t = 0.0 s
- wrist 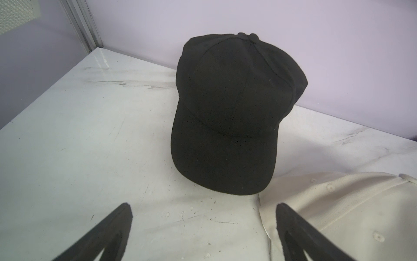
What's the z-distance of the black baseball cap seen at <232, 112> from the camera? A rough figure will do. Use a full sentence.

Looking through the camera, the black baseball cap seen at <232, 112> is about 204 millimetres away.

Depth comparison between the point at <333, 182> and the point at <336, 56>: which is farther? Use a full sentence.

Between the point at <333, 182> and the point at <336, 56>, the object deeper in the scene is the point at <336, 56>.

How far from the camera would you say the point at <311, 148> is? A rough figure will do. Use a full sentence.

The camera sees the point at <311, 148> at a depth of 296 millimetres.

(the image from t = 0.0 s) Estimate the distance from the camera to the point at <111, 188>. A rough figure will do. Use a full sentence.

The estimated depth of the point at <111, 188> from the camera is 213 millimetres.

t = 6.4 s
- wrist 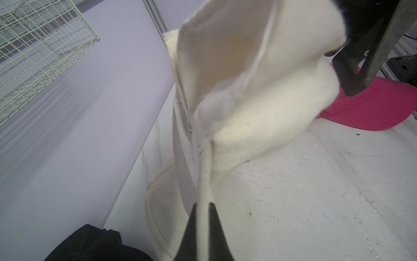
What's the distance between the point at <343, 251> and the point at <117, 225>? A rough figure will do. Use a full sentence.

The distance separating the point at <343, 251> and the point at <117, 225> is roughly 484 millimetres.

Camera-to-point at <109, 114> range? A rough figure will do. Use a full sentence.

By my estimate, the point at <109, 114> is 453 millimetres from the camera.

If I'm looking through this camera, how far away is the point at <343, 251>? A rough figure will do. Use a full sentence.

The point at <343, 251> appears at a camera distance of 235 millimetres.

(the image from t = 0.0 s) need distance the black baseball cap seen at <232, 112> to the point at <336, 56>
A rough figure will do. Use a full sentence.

The actual distance between the black baseball cap seen at <232, 112> and the point at <336, 56> is close to 263 millimetres.

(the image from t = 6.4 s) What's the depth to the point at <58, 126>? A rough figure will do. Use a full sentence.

The range from the camera to the point at <58, 126> is 343 millimetres.

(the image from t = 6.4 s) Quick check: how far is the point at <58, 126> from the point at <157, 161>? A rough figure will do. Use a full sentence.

The Euclidean distance from the point at <58, 126> to the point at <157, 161> measures 253 millimetres.

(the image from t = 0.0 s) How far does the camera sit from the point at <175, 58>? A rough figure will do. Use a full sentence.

In camera coordinates, the point at <175, 58> has a depth of 373 millimetres.

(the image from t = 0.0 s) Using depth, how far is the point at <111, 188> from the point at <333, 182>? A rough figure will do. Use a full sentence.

In the real scene, the point at <111, 188> and the point at <333, 182> are separated by 293 millimetres, point to point.

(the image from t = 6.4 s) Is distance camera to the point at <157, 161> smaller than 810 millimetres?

yes

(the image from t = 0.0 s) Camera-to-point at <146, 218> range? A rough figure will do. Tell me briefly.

The scene depth at the point at <146, 218> is 199 millimetres.

